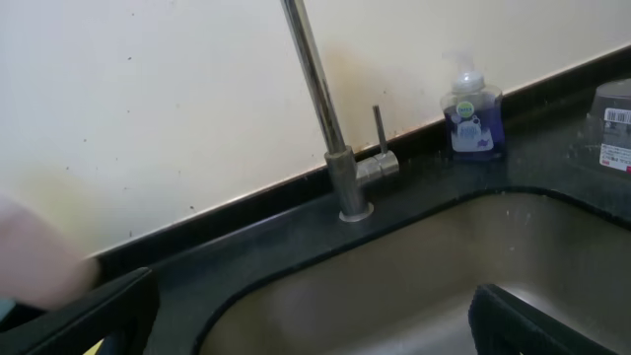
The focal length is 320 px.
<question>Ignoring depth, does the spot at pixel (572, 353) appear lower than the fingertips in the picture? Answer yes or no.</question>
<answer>Yes.</answer>
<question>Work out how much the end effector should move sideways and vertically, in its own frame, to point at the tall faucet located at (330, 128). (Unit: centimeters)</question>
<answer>Right 1.5 centimeters, then down 5.7 centimeters.</answer>
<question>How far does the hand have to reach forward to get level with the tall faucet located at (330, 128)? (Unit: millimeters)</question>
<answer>315 millimeters.</answer>
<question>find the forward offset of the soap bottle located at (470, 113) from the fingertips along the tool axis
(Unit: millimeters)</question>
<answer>385 millimeters.</answer>
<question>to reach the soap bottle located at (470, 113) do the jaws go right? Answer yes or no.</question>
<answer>Yes.</answer>
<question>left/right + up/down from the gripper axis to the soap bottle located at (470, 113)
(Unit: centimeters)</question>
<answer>Right 21.7 centimeters, then down 5.8 centimeters.</answer>
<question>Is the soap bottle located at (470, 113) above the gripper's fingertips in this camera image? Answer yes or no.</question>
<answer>Yes.</answer>
